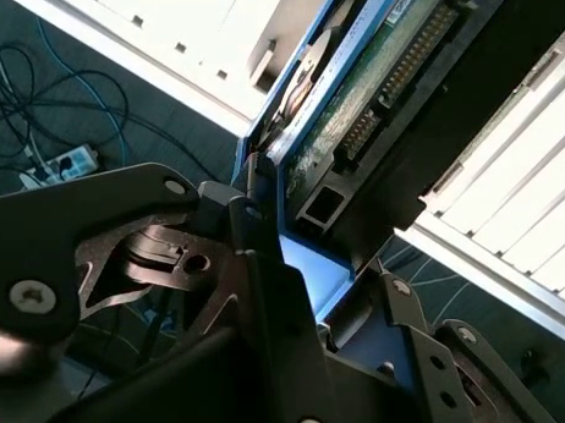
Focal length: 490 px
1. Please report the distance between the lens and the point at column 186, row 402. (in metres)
I'd estimate 0.067 metres.
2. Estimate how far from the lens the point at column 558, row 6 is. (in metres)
The camera is 0.107 metres from the point at column 558, row 6.
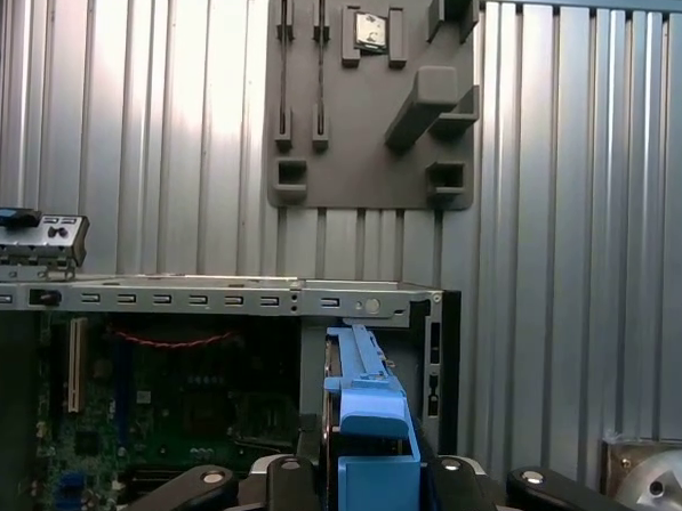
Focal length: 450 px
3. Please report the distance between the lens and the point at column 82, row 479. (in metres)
I'd estimate 0.419 metres.
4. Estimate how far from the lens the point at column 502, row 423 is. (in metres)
The camera is 0.463 metres from the point at column 502, row 423.
